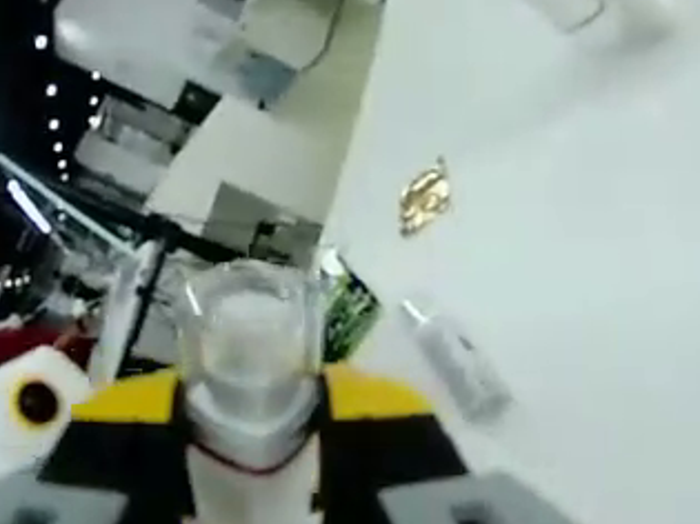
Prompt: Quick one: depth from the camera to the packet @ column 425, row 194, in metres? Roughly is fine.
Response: I'd estimate 0.44 metres.

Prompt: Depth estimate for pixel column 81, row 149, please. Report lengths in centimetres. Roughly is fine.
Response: It's 454 centimetres away.

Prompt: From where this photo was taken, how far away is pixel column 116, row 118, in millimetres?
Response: About 4548 millimetres.

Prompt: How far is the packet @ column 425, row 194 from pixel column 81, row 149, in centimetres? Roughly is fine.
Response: Roughly 527 centimetres.

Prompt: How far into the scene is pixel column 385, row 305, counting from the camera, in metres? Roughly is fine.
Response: Its depth is about 0.43 metres.

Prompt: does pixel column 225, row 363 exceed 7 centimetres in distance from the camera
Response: yes

